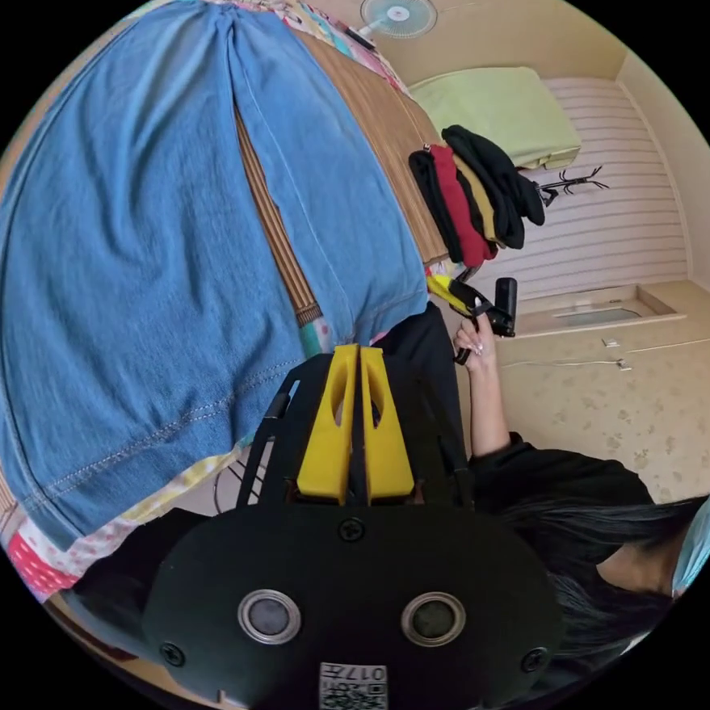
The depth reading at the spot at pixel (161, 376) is 4.5 inches.
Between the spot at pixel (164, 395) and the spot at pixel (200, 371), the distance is 1.2 inches.
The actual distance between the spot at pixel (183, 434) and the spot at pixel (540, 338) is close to 71.1 inches.
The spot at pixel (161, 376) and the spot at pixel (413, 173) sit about 26.5 inches from each other.
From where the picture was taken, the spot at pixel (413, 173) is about 18.9 inches away.
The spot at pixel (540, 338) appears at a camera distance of 49.5 inches.
